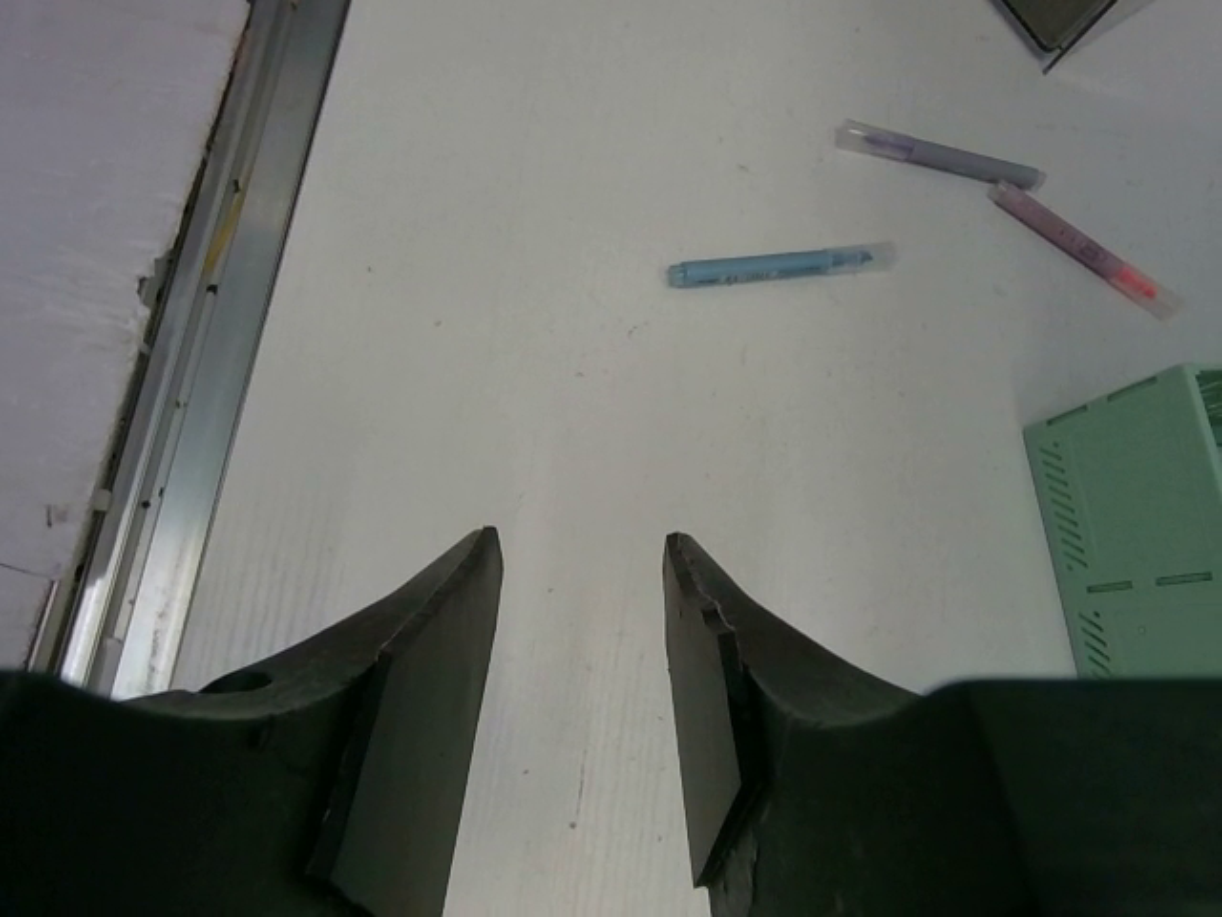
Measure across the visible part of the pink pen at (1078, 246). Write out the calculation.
Real size ≈ 12.6 cm
Opposite edges: (991, 187), (1174, 311)
Apparent size = √((1174 − 991)² + (311 − 187)²) = 221 px
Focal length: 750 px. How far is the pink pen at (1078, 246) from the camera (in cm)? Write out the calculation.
Distance from the camera = focal length × real size / apparent size = 750 × 12.6 / 221 = 42.8 cm
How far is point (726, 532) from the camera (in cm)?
32.7
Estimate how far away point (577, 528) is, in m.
0.314
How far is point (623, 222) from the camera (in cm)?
35.6
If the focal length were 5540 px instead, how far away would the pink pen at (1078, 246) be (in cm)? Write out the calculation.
Distance from the camera = focal length × real size / apparent size = 5540 × 12.6 / 221 = 315.9 cm
